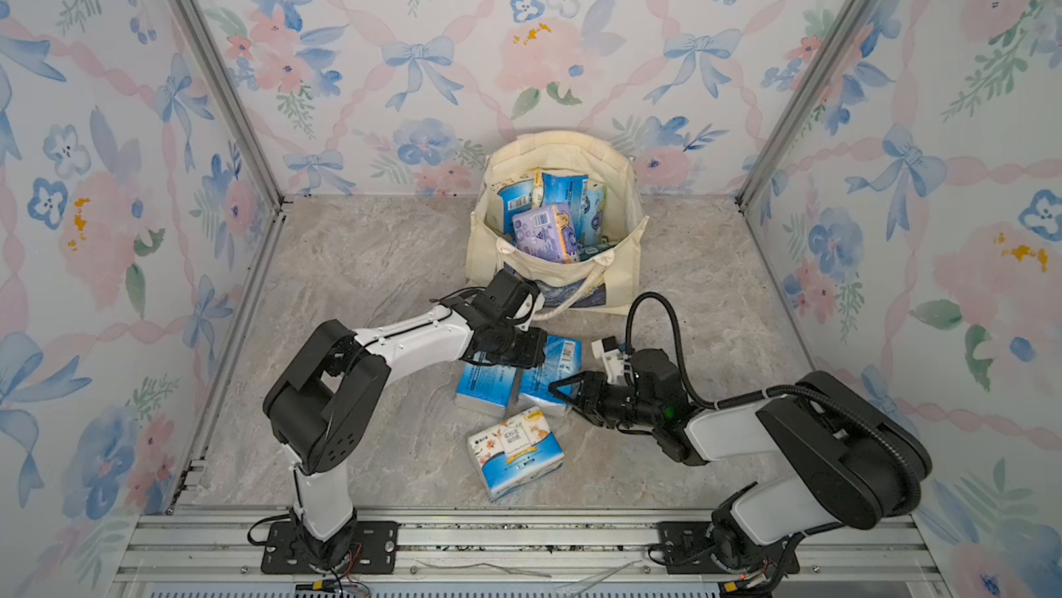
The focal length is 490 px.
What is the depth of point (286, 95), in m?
1.05
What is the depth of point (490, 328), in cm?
69.1
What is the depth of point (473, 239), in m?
0.89
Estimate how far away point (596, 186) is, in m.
0.98
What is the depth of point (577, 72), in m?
1.02
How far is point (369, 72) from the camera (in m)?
1.01
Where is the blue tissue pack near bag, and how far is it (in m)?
(516, 198), 0.954 m
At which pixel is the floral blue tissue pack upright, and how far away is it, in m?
(593, 195), 0.966 m
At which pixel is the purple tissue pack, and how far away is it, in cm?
(553, 231), 85.2 cm
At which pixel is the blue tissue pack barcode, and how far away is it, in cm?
(555, 189), 90.4 cm
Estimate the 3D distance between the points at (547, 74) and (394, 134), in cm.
36.8
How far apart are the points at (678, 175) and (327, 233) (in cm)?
87.2
